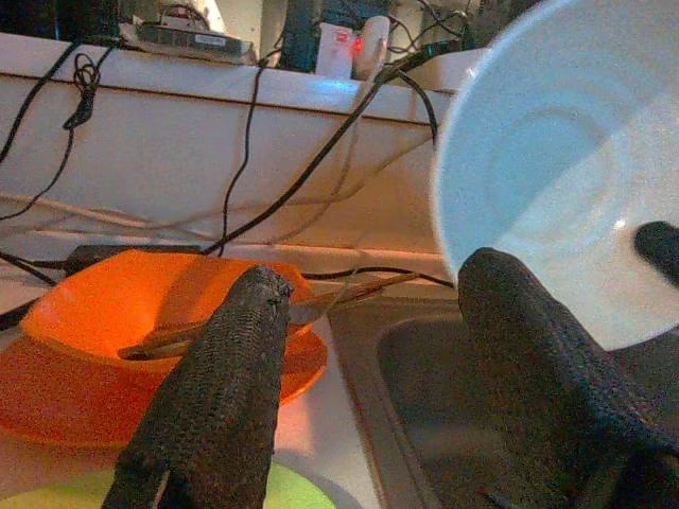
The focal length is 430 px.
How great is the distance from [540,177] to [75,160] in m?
0.441

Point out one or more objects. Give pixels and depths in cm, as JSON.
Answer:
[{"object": "blue bowl", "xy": [561, 159], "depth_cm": 19.9}, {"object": "orange plate", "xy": [139, 319], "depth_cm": 34.1}]

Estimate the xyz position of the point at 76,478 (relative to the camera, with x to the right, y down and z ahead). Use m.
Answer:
(-0.131, 0.112, 0.210)

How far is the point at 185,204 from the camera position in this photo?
1.536 feet

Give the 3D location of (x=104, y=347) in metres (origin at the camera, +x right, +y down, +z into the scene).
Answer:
(-0.166, 0.066, 0.298)

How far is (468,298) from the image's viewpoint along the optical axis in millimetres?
101

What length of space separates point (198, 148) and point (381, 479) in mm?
361

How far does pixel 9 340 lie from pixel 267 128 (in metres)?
0.295

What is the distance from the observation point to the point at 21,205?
44.2 centimetres

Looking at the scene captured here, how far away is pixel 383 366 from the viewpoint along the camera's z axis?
385 millimetres

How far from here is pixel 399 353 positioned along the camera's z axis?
435 mm

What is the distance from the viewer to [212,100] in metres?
0.437

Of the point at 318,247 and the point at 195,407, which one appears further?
the point at 318,247

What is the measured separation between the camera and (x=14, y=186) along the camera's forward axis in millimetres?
438

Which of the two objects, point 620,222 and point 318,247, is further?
point 318,247

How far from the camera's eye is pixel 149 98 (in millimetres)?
430

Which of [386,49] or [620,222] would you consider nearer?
[620,222]

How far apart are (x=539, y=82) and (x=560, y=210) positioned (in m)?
0.067
